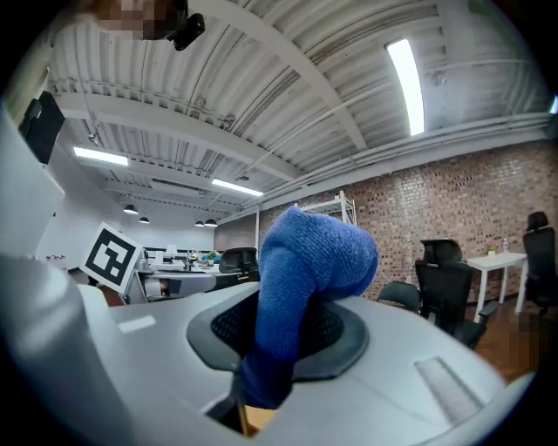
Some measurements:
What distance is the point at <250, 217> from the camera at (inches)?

190.1 in

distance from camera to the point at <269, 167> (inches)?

92.9 in

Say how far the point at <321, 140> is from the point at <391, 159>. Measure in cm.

132.1 cm

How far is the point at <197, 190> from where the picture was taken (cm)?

336.6 cm

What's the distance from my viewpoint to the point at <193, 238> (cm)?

406.9 cm

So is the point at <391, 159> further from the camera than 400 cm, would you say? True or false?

false

